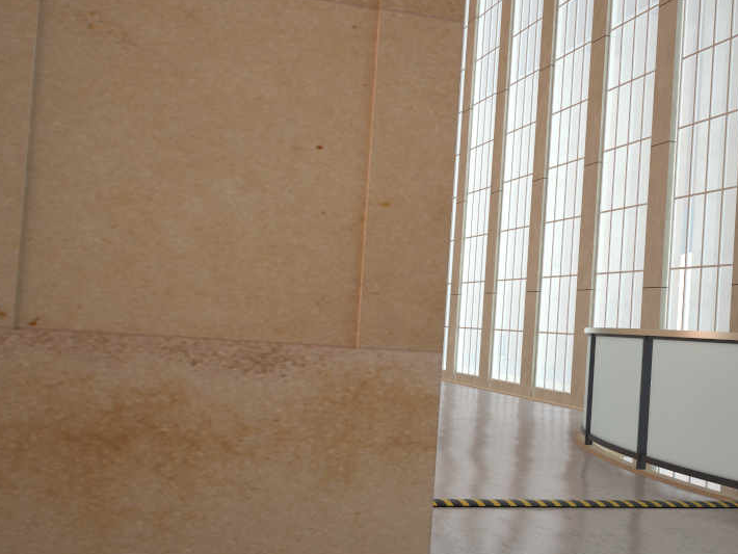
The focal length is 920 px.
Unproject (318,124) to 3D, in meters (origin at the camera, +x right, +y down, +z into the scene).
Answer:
(-0.30, -0.91, 5.53)

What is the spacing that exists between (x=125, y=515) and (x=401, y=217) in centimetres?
235

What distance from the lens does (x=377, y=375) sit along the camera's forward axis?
5554mm

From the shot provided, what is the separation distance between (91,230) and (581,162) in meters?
22.7

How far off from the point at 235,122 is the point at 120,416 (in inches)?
70.9

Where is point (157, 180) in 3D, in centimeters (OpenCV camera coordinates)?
(-120, -55, 526)

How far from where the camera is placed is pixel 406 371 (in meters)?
5.61

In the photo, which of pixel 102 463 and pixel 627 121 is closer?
pixel 102 463

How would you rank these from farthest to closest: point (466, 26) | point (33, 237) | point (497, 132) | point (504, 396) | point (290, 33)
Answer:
point (466, 26)
point (497, 132)
point (504, 396)
point (290, 33)
point (33, 237)

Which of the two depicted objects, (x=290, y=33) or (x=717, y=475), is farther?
(x=717, y=475)

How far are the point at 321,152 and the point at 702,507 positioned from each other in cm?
581

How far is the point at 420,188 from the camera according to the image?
566cm

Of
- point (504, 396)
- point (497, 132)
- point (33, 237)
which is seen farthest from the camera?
point (497, 132)

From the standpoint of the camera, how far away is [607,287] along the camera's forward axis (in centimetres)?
2428

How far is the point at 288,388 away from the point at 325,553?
1011 mm

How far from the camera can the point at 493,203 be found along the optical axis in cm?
3183

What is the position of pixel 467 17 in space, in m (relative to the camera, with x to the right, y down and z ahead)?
(3.85, -10.17, 36.15)

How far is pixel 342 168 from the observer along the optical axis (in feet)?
18.3

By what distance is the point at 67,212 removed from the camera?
5.12 m

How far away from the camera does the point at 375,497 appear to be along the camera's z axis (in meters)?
5.53

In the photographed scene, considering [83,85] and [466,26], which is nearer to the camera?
[83,85]

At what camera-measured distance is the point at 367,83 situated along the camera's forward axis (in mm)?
5625

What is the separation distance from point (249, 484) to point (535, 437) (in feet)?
32.0
